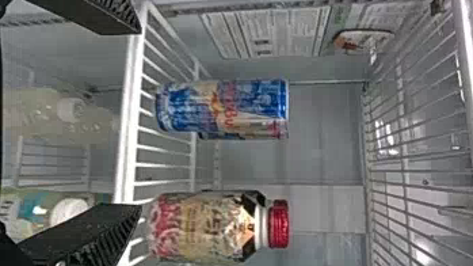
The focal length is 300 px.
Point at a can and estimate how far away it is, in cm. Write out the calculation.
Location: (236, 109)
Opposite edges: (155, 112), (287, 108)
Size in pixels = √((287 - 155)² + (112 - 108)²) = 132 px
Actual size ≈ 13.1 cm
Distance = focal length · actual size / size in pixels = 300 · 13.1 / 132 = 29.8 cm
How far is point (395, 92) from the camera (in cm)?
39.9
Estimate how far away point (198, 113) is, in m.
0.286
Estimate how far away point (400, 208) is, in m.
0.398
